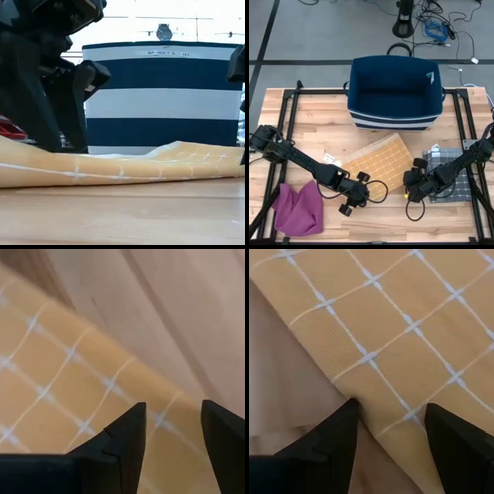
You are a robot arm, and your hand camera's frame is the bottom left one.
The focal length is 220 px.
> Is the towel @ x=17, y=385 inside 200 mm of the manipulator's finger tips? Reply YES or NO.
YES
